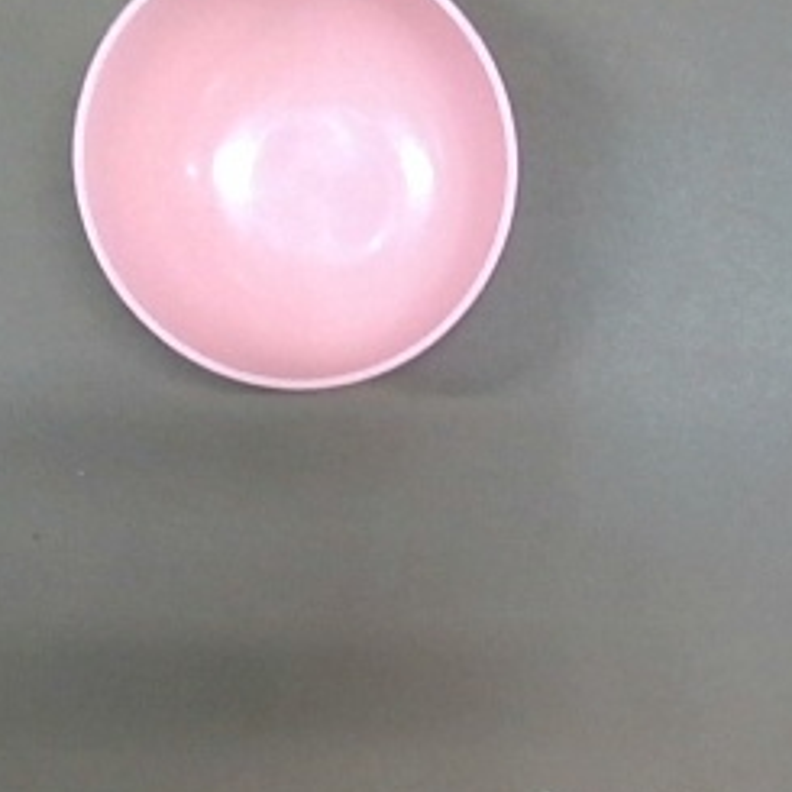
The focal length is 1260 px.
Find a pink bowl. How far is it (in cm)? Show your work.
Position in the image: (295, 121)
Edge pixels: (75, 158), (515, 158)
Size in pixels = 515 - 75 = 440 px
Real size ≈ 13.4 cm
Depth = focal length * real size / size in pixels = 1260 * 13.4 / 440 = 38.4 cm
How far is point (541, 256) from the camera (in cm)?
43.4
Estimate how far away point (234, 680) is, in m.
0.455
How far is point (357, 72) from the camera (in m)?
0.406
